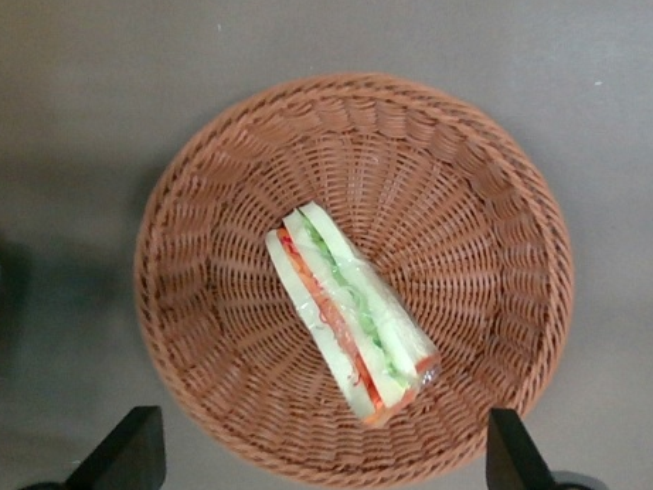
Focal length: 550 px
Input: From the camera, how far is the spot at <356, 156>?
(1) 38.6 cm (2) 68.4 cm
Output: (1)
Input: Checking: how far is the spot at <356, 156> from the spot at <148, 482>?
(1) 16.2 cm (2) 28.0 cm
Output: (2)
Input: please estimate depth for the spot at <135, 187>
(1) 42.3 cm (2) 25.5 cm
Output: (1)
